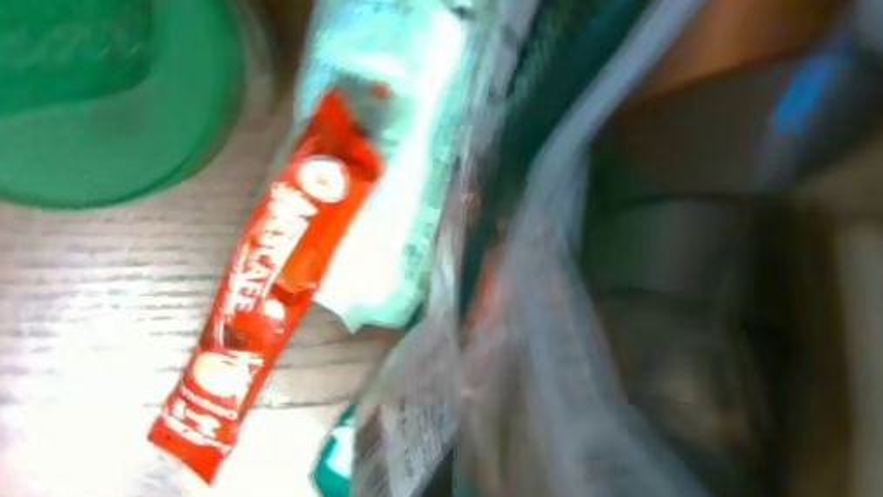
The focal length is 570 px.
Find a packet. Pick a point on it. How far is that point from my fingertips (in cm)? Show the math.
Where the fingertips would meet: at (510, 477), depth ≈ 9.5 cm
Packet: at (316, 194), depth ≈ 18.2 cm
Ahead = object depth − fingertip depth = 18.2 − 9.5 = 8.7 cm
Right of the fingertips ≈ -6.2 cm
Down from the fingertips ≈ -5.9 cm
Straight-line distance = √(ahead² + right² + down²) = √(8.7² + (-6.2)² + (-5.9)²) = 12.2 cm
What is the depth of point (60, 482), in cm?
21.3
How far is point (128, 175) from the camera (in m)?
0.117
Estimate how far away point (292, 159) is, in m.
0.179
